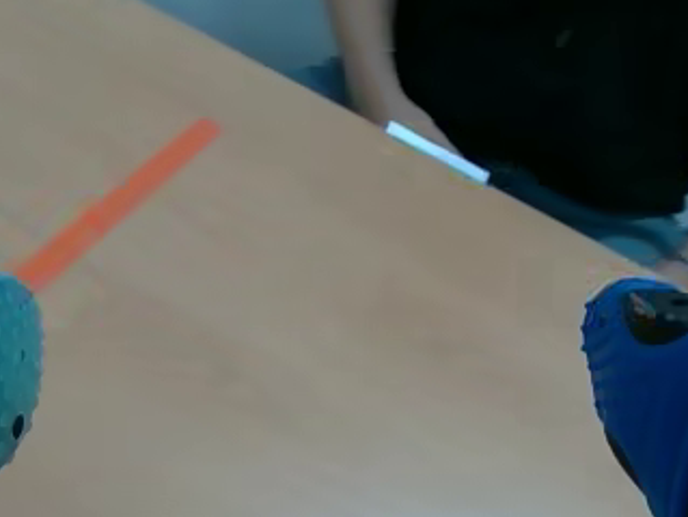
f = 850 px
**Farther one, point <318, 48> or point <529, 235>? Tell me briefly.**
point <318, 48>

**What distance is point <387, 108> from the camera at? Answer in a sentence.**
It's 85.5 cm away.

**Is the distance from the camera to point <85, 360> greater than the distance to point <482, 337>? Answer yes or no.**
No.

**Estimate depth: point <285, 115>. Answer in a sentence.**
It's roughly 65.0 cm from the lens.

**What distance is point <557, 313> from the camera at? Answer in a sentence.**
It's roughly 58.6 cm from the lens.

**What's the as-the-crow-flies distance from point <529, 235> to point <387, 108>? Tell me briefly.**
~27.4 cm

